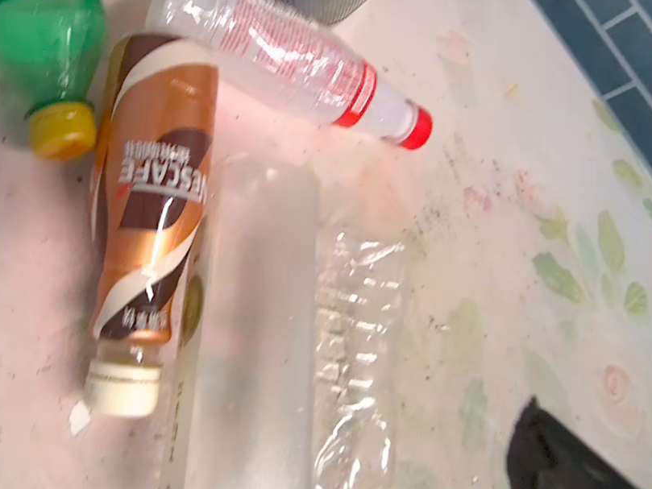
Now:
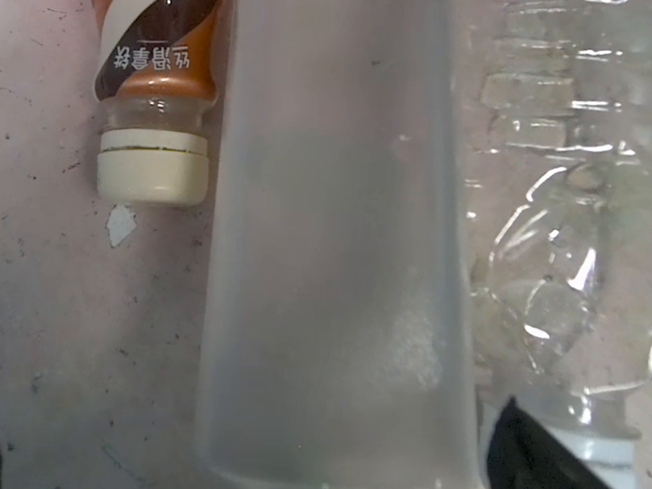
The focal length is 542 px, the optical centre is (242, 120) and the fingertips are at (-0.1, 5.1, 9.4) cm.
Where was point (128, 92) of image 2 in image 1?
[128, 341]
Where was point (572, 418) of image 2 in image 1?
out of view
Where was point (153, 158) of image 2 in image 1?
[137, 388]
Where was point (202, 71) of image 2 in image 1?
[167, 328]
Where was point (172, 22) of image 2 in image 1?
[157, 296]
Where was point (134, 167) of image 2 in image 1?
[126, 394]
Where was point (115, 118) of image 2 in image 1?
[102, 351]
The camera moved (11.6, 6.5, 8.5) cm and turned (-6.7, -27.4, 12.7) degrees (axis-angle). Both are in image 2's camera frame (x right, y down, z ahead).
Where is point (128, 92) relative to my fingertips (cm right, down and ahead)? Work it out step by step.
In image 1: (128, 341)
Lens distortion: small
Corrected for the turn = (128, 341) rotated by (6.7, 27.4, -12.7) degrees = (435, 266)
Shift in x = 435 − 128 = 307 px
Pixels from centre = 435 − 242 = 193 px
Depth = (focal length × move right − pixels from centre × move ahead) / shift = (542 × 11.6 − 193 × 8.5) / 307 = (6287.2 − 1640.5) / 307 = 4646.7 / 307 = 15.1 cm
Right of the camera = (x − centre x) × depth / focal length = (128 − 242) × 15.1 / 542 = -3.2 cm
Down from the camera = (y − centre y) × depth / focal length = (92 − 120) × 15.1 / 542 = -0.8 cm
Offset = (right, down, depth) − fingertips = (-3.2, -0.8, 15.1) − (-0.1, 5.1, 9.4) = (-3.1, -5.9, 5.7) cm
Between the fingers? no
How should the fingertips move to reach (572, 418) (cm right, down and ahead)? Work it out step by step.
In image 1: out of view, so can't triangulate
Depth by eye ≈ 12.1 cm
Right of the camera ≈ 7.4 cm
Down from the camera ≈ 6.2 cm
Offset = (right, down, depth) − fingertips = (7.4, 6.2, 12.1) − (-0.1, 5.1, 9.4) = (7.5, 1.1, 2.7) cm
Between the fingers? no
